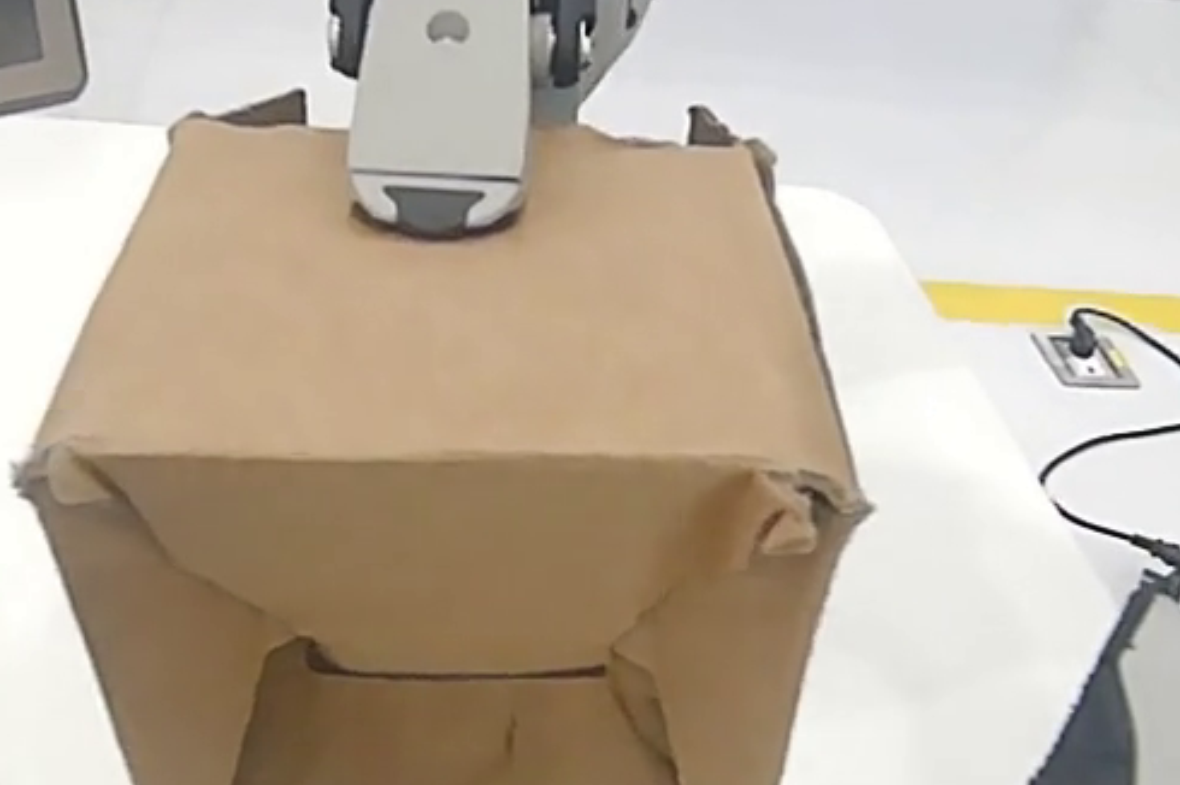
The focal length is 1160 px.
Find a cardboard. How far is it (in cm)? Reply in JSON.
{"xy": [441, 555], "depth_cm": 11.9}
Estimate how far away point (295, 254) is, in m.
0.129
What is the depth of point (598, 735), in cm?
15.0
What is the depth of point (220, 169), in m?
0.143
